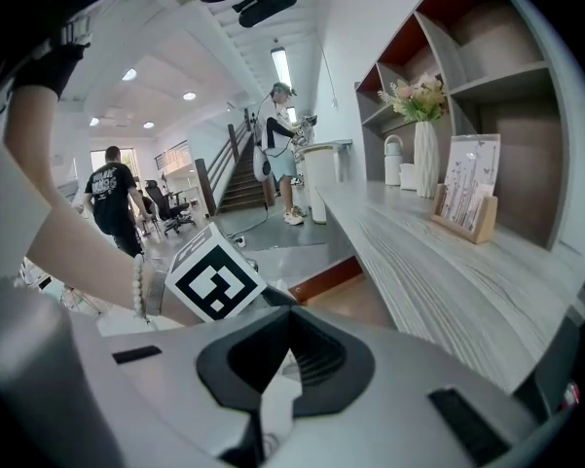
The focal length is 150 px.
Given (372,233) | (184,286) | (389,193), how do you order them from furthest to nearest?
1. (389,193)
2. (372,233)
3. (184,286)

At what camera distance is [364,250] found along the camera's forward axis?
16.2cm

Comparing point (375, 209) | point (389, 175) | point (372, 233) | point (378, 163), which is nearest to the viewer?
point (372, 233)

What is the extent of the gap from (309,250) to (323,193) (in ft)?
2.053

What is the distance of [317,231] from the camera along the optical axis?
54.14 inches

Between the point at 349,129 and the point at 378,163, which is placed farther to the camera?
the point at 349,129

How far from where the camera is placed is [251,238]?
147.0cm

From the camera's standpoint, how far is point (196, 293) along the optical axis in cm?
10.7

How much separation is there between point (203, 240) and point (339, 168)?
2192 mm

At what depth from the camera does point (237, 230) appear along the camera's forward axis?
1.821 m

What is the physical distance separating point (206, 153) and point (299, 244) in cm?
327.2

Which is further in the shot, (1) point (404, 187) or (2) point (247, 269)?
(1) point (404, 187)

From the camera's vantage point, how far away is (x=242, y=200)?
3102 millimetres

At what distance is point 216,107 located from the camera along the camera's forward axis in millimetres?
3061

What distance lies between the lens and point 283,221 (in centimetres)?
181.1

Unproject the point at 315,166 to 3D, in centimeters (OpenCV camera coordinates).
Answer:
(21.5, -61.8, 128.3)

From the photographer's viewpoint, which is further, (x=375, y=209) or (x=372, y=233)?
(x=375, y=209)

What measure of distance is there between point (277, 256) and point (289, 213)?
79.0 centimetres

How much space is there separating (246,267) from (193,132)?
3.997 m

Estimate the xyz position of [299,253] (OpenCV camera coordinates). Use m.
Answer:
(0.054, 0.152, 1.140)

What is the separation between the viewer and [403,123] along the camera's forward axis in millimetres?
481

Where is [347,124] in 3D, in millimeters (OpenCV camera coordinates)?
(552, -1111, 1246)

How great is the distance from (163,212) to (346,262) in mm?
3167
